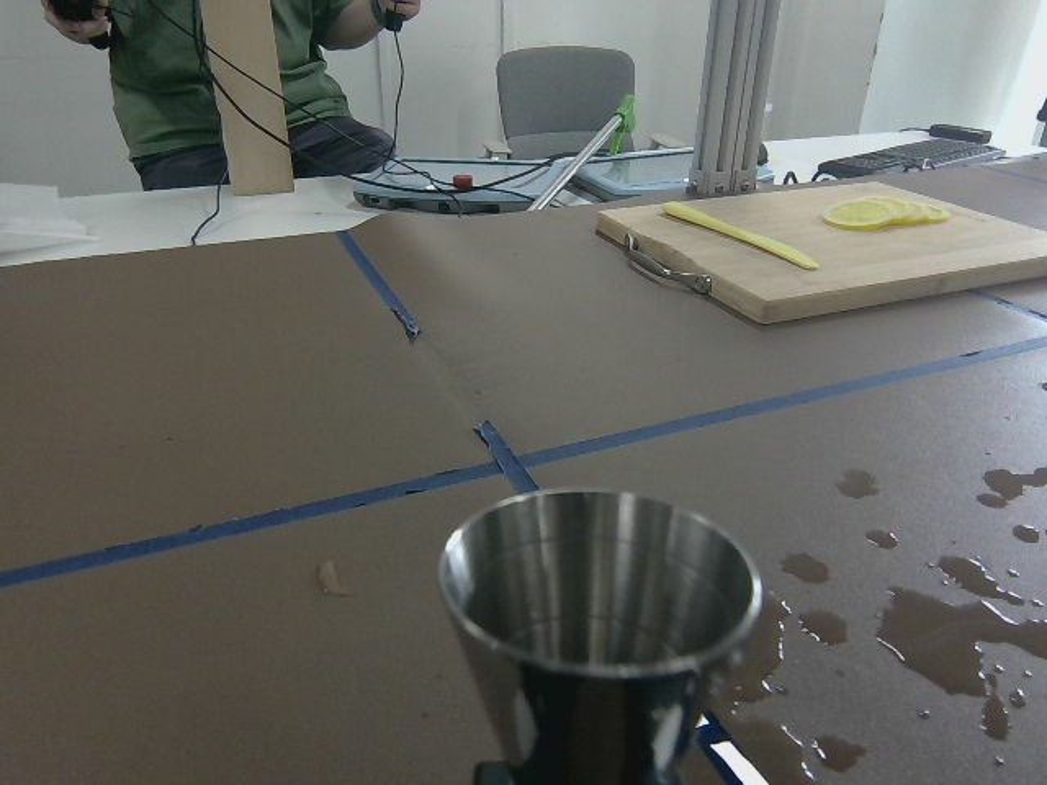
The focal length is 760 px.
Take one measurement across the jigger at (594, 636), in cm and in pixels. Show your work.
Physical size: about 5.1 cm
Endpoints: (458, 636), (745, 636)
Size in pixels = 745 - 458 = 287 px
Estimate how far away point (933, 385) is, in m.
0.423
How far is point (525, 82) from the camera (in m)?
2.256
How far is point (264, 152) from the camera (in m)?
1.167
